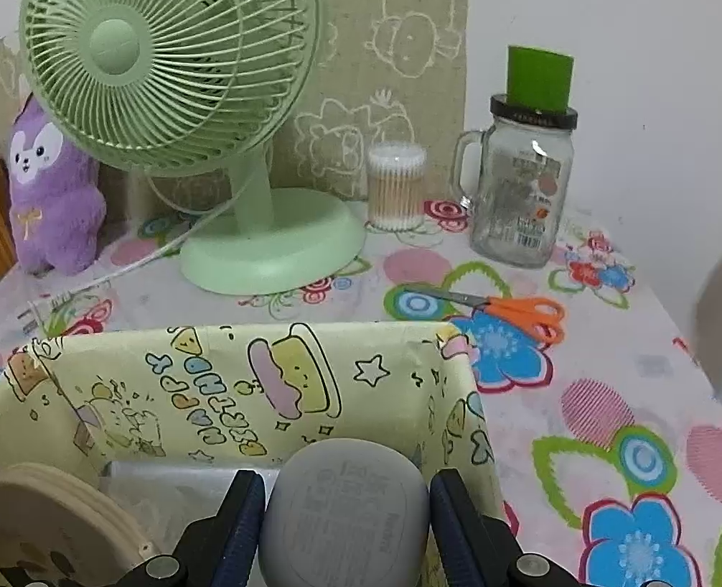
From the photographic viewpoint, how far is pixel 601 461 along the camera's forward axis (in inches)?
8.44

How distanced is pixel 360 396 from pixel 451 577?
0.098m

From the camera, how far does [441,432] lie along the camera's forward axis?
0.145 m

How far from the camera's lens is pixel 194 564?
69 mm

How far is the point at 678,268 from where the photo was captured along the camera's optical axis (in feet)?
1.778

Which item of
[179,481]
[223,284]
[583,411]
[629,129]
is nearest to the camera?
[179,481]

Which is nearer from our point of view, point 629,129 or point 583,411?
point 583,411

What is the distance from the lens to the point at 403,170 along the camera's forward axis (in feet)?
1.282

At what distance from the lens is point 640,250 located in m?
0.530

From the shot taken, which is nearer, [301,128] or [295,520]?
[295,520]

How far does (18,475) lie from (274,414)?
0.365 ft

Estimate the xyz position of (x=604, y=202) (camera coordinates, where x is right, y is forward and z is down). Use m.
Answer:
(0.305, 0.493, -0.127)

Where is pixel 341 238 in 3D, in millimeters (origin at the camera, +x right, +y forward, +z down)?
(-17, 384, -48)

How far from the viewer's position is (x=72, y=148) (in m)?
0.361

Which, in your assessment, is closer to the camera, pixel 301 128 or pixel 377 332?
pixel 377 332

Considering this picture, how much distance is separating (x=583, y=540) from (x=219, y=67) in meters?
0.311

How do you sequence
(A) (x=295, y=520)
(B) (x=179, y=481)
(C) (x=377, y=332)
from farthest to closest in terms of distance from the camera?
(B) (x=179, y=481)
(C) (x=377, y=332)
(A) (x=295, y=520)

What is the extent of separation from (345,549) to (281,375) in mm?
85

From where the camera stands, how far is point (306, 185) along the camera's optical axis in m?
0.488

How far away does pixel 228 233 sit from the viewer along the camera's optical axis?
1.273ft

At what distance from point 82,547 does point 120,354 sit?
0.303 ft

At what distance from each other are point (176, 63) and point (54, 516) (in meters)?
0.221

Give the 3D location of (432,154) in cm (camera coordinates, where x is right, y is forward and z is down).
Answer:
(7.8, 46.6, -15.4)
